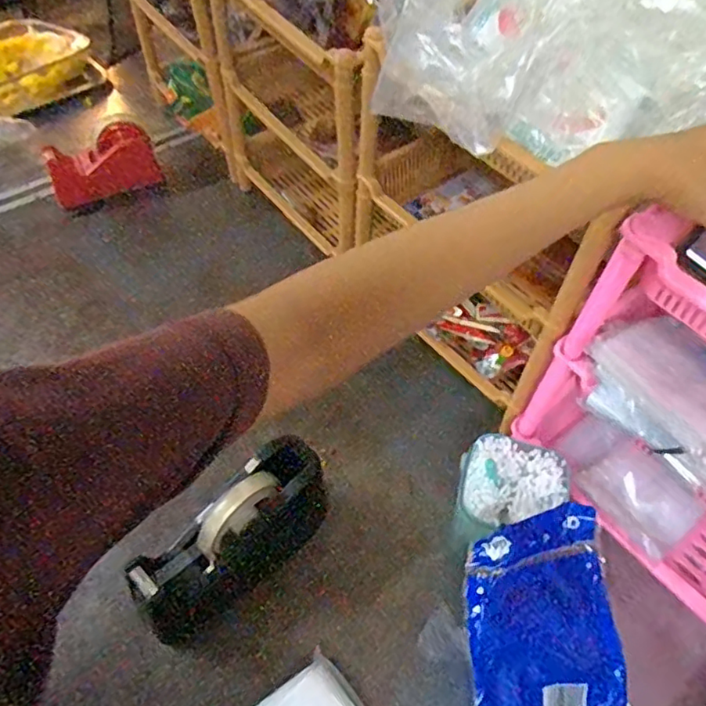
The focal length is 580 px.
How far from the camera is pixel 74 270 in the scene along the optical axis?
3.179 feet

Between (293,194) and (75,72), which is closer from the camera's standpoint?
(293,194)

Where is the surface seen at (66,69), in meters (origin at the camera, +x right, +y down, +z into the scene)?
(-0.546, -0.540, 1.112)

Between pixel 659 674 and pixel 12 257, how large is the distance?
3.322 ft

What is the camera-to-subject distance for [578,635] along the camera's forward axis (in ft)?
1.646

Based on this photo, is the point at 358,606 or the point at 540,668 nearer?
the point at 540,668

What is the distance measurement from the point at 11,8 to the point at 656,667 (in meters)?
1.804

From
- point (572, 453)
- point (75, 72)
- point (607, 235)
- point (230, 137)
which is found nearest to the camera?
point (607, 235)

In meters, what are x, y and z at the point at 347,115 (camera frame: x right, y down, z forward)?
(-0.006, -0.247, 0.607)

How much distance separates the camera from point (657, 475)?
0.635m

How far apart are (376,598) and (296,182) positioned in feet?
2.041

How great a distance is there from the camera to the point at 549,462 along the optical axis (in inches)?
22.05

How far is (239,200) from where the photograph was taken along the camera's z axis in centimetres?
94.8

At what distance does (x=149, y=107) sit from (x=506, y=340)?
0.811 metres

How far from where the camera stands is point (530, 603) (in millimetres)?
493

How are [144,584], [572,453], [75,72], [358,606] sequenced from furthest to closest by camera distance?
[75,72] → [572,453] → [358,606] → [144,584]

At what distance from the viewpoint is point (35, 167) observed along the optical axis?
0.925m

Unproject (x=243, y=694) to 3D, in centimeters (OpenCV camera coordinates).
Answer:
(-10.1, 31.6, 54.1)

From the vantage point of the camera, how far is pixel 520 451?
0.567 metres

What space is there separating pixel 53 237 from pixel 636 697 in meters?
0.980

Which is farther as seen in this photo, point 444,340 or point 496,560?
point 444,340

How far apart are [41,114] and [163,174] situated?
31.1 centimetres

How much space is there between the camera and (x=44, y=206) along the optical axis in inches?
36.38
